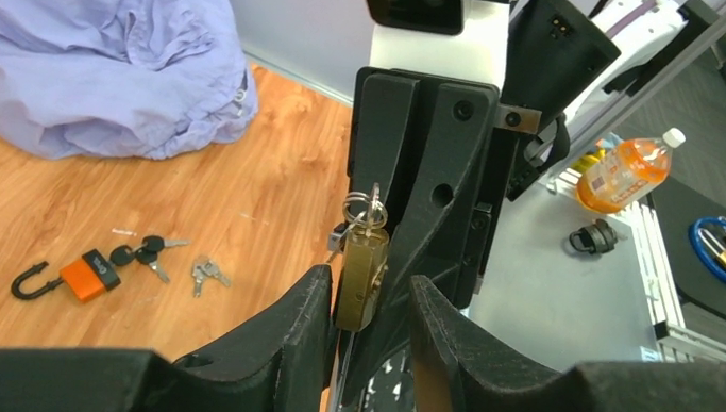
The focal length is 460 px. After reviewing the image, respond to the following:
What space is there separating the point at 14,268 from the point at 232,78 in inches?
15.10

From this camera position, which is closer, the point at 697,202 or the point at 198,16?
the point at 198,16

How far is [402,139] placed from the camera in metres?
0.181

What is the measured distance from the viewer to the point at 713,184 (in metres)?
3.087

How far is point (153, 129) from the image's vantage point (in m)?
0.583

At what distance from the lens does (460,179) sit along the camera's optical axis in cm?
17.2

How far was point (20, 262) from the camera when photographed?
48.0 cm

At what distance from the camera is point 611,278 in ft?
2.713

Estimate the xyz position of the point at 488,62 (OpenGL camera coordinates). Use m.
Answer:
(0.051, 0.058, -0.188)

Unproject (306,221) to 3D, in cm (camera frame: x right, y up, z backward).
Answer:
(-7.9, -2.3, -64.4)

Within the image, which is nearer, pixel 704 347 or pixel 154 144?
pixel 154 144

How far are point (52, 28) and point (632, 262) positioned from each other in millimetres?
1014

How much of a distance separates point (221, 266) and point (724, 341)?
956 millimetres

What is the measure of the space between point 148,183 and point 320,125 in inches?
11.31

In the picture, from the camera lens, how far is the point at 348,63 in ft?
2.778

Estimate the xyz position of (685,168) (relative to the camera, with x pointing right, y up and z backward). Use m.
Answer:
(2.182, 0.253, -3.056)

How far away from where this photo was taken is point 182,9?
67.9cm

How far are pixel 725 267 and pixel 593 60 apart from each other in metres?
1.057

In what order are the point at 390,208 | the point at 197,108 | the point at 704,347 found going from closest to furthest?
1. the point at 390,208
2. the point at 197,108
3. the point at 704,347

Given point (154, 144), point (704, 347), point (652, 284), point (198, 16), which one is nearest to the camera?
point (154, 144)

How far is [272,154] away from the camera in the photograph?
0.687m

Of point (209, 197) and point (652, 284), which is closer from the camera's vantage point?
point (209, 197)

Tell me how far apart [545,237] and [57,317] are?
732 mm
